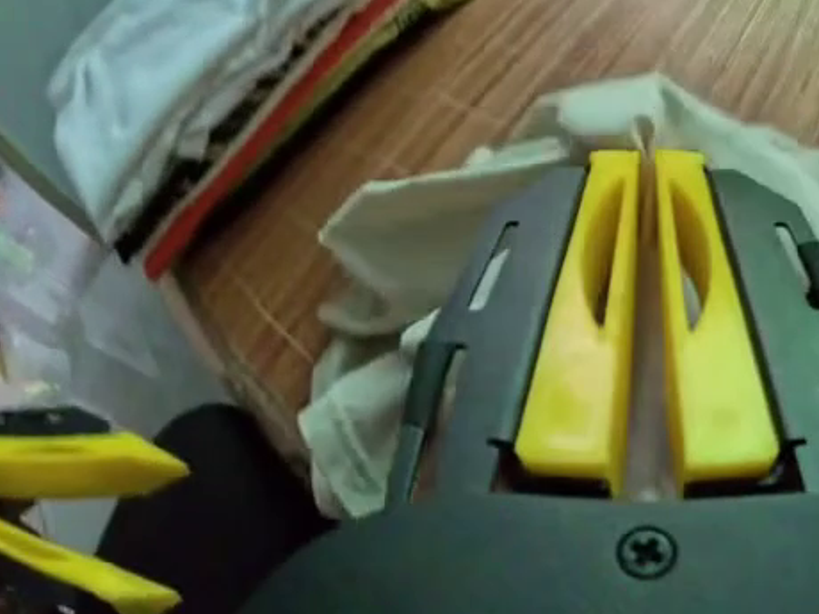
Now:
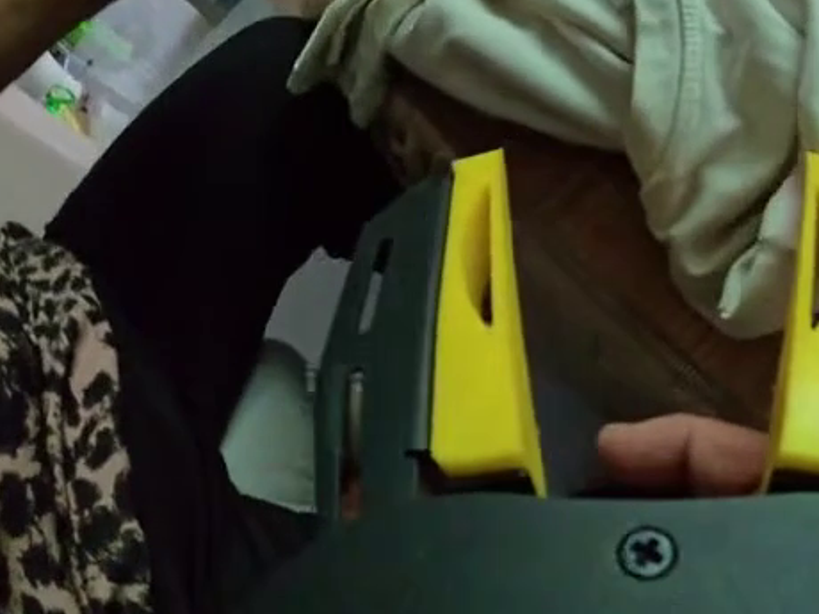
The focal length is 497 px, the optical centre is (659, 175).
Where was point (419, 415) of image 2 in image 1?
on the gripper
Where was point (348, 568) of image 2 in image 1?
on the gripper
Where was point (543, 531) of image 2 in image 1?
on the gripper
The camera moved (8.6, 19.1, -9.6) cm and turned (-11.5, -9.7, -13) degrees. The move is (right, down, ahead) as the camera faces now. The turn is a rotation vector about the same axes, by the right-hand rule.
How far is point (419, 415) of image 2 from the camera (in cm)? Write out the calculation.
In image 1: it moves with the camera, so can't triangulate
Depth ≈ 6.3 cm
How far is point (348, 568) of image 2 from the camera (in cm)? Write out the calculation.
In image 1: it moves with the camera, so can't triangulate
Depth ≈ 3.9 cm
